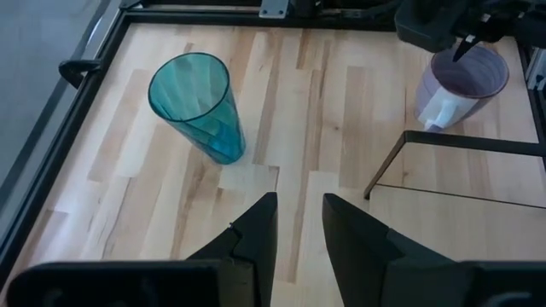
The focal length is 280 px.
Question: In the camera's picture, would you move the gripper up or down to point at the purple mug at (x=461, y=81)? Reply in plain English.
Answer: Shift up.

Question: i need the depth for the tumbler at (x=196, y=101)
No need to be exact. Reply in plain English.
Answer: 15 inches, roughly.

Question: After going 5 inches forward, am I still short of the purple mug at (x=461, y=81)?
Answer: Yes.

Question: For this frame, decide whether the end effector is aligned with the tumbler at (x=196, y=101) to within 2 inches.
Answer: No.

